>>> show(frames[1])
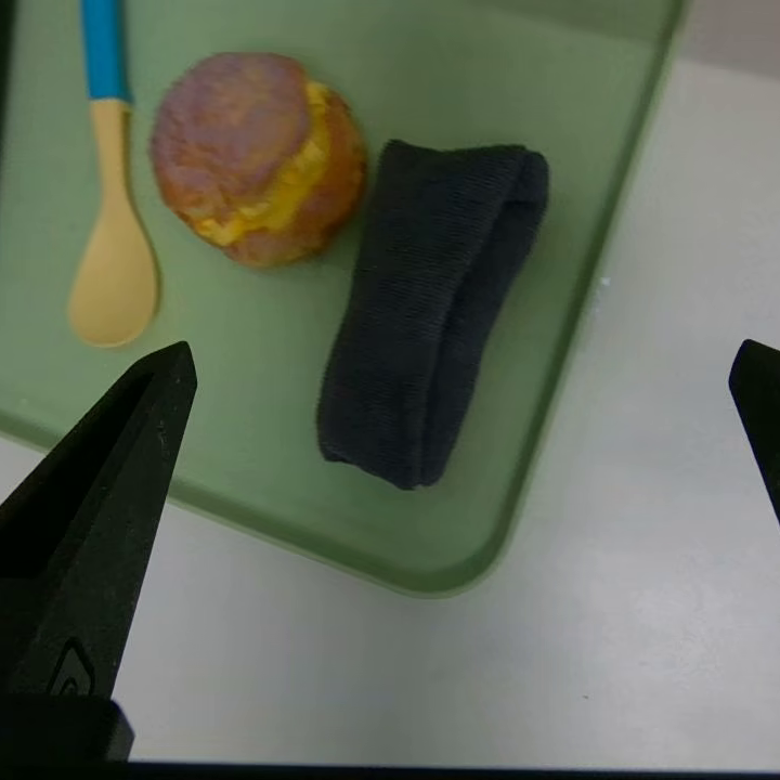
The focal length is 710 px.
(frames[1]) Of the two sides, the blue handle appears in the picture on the left.
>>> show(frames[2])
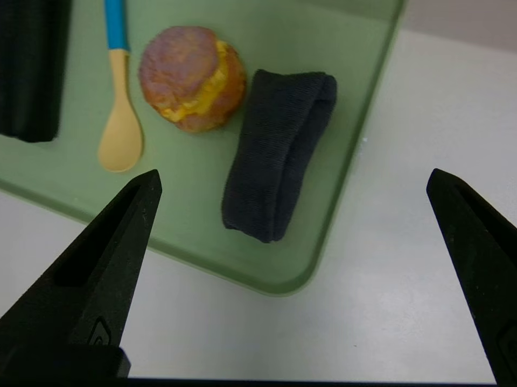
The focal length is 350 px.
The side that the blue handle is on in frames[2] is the left.
